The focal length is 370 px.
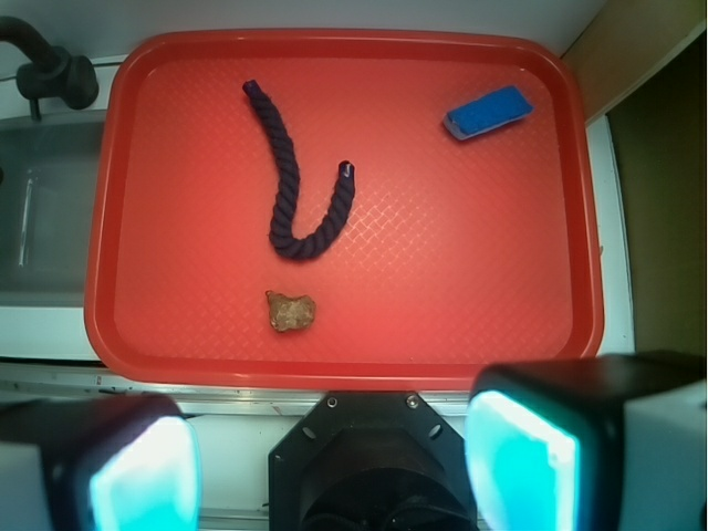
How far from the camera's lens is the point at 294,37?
0.982 ft

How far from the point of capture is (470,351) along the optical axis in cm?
28.4

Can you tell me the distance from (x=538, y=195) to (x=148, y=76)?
1.155 ft

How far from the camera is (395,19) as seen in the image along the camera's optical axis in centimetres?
29.4

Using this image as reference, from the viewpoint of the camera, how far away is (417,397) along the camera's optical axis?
10.36 inches

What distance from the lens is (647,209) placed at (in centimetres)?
28.2

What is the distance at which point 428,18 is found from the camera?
0.294m

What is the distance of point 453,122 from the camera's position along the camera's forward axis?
0.297 metres

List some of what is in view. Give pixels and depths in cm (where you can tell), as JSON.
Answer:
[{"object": "dark navy twisted rope", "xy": [293, 176]}, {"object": "brown rock", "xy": [289, 312], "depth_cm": 27.4}, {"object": "sponge", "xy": [489, 112], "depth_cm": 30.0}]

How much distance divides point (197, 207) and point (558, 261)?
0.299 metres

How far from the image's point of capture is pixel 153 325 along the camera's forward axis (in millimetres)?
283

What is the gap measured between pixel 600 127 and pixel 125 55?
1.457ft

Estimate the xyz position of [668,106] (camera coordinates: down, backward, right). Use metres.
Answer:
(-0.128, -0.253, 0.260)

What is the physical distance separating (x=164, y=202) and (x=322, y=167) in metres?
0.133

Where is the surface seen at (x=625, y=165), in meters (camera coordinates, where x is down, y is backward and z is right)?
(-0.094, -0.303, 0.257)
